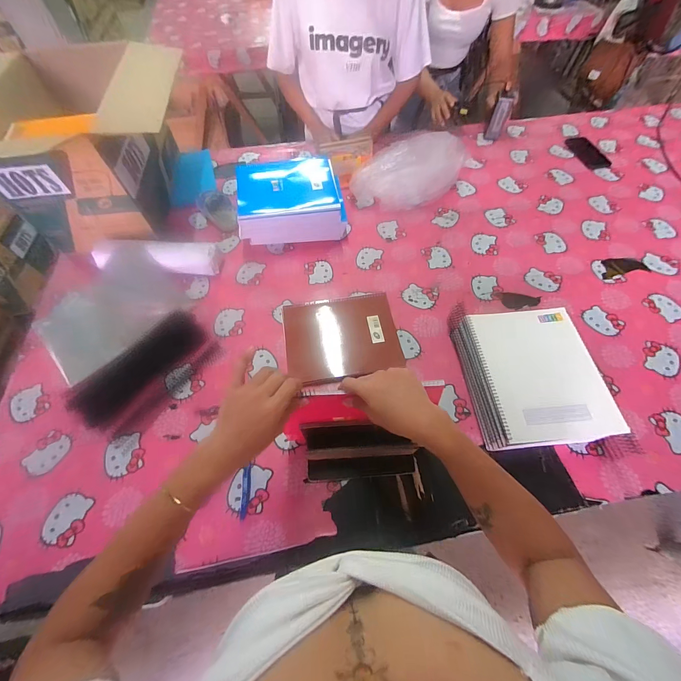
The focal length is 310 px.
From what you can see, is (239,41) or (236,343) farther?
(239,41)

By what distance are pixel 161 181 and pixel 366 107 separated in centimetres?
71.8

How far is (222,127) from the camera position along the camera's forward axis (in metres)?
2.114

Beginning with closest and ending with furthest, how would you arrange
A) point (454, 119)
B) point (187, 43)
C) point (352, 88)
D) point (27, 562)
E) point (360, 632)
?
point (360, 632), point (27, 562), point (352, 88), point (454, 119), point (187, 43)

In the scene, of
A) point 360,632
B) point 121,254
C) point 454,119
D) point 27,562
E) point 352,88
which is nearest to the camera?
point 360,632

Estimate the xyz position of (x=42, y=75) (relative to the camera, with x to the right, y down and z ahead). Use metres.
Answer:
(-0.855, -0.762, 0.889)

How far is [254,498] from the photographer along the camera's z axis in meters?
0.564

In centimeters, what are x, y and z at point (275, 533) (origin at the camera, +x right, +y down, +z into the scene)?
(-11.2, 33.4, 53.6)

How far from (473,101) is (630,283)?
1102 millimetres

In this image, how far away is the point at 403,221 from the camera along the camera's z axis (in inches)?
35.97

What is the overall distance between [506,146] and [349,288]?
0.842m

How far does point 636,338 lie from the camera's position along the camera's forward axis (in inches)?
28.25

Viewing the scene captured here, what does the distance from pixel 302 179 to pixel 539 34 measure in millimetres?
2059

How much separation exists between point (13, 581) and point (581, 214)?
154.4 centimetres

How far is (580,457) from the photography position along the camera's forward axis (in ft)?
1.944

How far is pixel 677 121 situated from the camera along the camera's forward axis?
117.9 cm

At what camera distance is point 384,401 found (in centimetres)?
40.0

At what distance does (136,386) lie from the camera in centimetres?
66.9

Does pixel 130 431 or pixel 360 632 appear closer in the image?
pixel 360 632

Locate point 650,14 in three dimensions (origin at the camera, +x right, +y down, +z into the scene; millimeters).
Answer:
(1307, -1376, 1306)

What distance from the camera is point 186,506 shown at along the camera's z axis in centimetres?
35.4

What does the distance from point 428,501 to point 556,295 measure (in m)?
0.599

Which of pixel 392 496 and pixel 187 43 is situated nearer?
pixel 392 496
